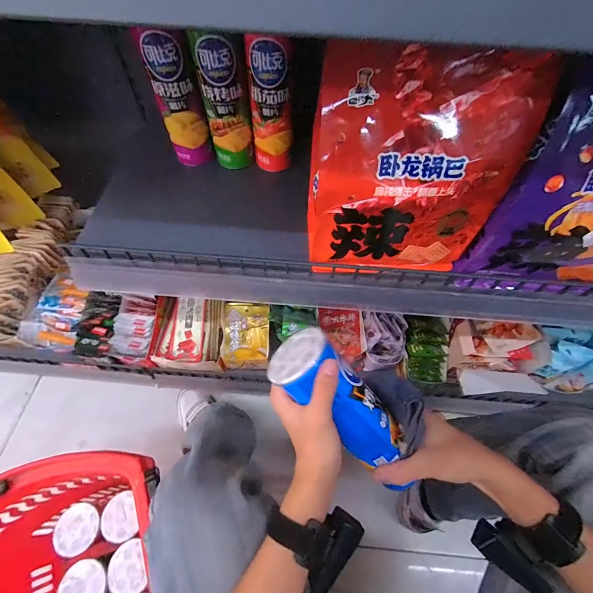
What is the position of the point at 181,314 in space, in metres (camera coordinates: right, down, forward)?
(-0.263, 0.040, 0.696)

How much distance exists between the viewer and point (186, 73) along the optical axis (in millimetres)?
413

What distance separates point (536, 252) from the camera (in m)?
0.344

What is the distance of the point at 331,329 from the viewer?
0.691 meters

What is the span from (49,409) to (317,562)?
2.841 ft

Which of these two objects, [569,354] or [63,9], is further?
[569,354]

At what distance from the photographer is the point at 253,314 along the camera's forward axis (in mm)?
667

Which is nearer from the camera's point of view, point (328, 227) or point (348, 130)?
point (348, 130)

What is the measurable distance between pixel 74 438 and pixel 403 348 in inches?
34.02

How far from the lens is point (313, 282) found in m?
0.414

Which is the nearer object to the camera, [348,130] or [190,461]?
[348,130]

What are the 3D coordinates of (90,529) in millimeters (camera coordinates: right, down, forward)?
(-334, 378, 494)

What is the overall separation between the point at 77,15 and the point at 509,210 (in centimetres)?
47.6

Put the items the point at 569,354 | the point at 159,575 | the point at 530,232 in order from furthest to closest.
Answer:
the point at 569,354
the point at 530,232
the point at 159,575

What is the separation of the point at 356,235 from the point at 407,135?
11.5 cm

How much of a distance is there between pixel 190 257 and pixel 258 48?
270 mm

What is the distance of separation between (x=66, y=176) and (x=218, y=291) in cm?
66.1

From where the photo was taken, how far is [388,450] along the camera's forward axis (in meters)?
0.322

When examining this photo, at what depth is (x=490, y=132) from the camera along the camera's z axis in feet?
0.922

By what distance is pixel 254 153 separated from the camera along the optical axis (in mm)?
514

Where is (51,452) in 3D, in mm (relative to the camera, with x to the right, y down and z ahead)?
(-629, 401, 781)

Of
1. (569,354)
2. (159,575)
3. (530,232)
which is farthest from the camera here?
(569,354)

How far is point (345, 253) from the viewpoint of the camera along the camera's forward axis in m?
0.389
